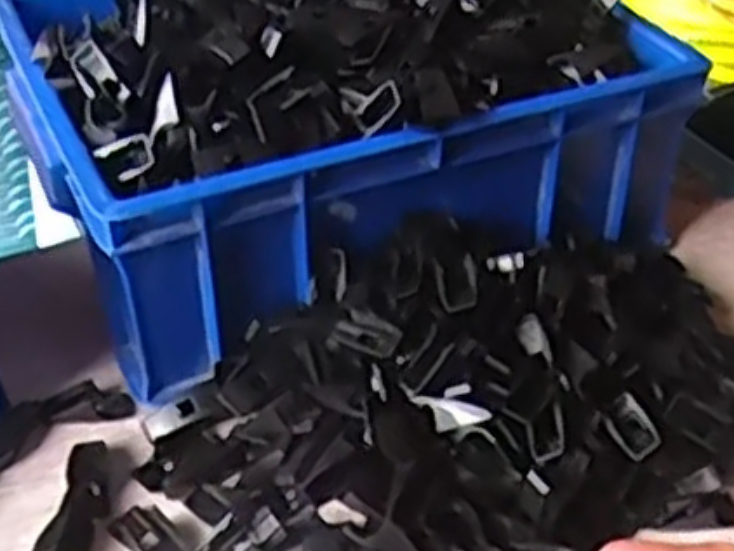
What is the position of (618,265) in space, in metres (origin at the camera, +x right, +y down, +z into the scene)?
(0.140, -0.006, 0.614)

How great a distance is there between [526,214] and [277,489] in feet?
0.708

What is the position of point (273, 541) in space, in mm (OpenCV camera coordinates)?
(-41, 118, 496)

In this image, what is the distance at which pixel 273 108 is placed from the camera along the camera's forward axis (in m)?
0.533

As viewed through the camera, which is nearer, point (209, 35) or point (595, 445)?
point (595, 445)

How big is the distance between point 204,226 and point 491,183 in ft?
0.557

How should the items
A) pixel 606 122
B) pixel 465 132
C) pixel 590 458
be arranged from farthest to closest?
pixel 606 122 > pixel 465 132 > pixel 590 458

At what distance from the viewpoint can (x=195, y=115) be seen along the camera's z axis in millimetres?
534

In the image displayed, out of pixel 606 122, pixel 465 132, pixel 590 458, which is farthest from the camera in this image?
pixel 606 122

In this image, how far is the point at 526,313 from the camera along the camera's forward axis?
0.545 meters

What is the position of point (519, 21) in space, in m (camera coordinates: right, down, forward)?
(0.087, -0.144, 0.629)

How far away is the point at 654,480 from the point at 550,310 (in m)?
0.108

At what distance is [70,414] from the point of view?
0.562 m

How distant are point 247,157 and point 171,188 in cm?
4.1

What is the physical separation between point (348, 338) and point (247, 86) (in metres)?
0.140

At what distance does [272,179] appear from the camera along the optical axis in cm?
52.3

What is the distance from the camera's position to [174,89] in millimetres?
535

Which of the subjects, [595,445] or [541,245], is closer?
[595,445]

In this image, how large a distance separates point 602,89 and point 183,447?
0.937 feet

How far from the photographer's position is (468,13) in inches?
24.86

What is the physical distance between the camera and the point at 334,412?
518 millimetres

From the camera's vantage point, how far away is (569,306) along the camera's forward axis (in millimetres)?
576
